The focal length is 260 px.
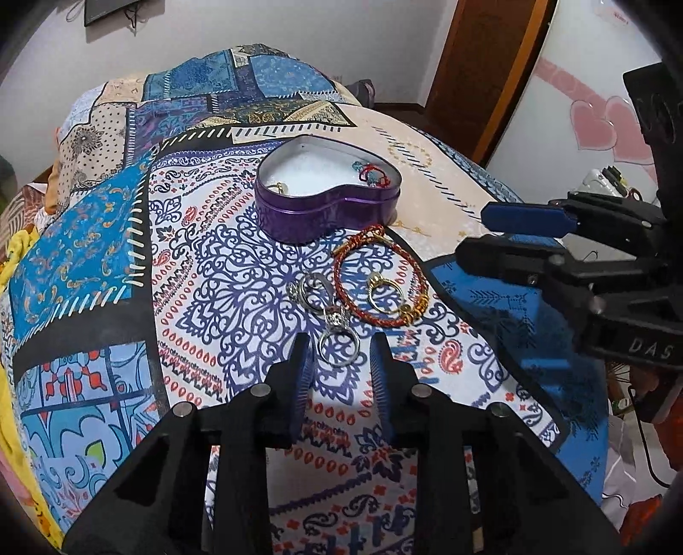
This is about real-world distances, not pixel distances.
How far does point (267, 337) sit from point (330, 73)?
180.1 centimetres

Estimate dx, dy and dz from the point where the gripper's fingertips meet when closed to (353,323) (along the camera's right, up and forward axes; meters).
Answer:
(0.006, 0.010, 0.005)

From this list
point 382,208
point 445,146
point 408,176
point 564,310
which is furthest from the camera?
point 445,146

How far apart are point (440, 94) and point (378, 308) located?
2.209 metres

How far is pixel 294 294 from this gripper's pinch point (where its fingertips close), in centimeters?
3.7

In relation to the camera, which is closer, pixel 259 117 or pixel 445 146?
pixel 259 117

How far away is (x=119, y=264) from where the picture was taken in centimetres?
13.6

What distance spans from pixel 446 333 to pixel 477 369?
2.6 centimetres

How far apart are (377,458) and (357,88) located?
171.6 cm

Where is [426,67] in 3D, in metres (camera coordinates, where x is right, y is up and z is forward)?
(0.682, 1.696, 1.558)

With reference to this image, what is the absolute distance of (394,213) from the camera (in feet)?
0.659

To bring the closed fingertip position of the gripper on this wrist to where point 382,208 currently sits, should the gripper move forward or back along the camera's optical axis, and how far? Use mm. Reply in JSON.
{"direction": "forward", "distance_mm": 41}

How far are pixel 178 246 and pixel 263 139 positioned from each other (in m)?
0.147

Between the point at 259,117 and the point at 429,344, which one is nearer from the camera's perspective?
the point at 429,344

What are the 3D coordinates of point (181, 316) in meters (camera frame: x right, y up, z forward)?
(-0.094, -0.024, 0.131)

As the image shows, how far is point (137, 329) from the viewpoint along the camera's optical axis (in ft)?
0.374

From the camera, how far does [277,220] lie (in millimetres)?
151

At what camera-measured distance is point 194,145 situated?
20.1 centimetres

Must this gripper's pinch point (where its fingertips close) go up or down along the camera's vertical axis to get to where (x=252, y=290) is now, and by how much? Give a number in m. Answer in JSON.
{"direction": "up", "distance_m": 0.027}

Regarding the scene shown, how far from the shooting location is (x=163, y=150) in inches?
7.51

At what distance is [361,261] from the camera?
159mm

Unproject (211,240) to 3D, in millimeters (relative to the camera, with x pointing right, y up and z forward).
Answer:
(-84, 23, 154)

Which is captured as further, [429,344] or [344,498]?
[429,344]

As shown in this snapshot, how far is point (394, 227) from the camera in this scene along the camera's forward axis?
187mm

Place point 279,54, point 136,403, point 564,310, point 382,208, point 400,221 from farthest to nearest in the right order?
point 279,54 > point 400,221 > point 382,208 > point 136,403 > point 564,310

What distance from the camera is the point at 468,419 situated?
6.3 cm

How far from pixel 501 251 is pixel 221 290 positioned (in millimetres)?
143
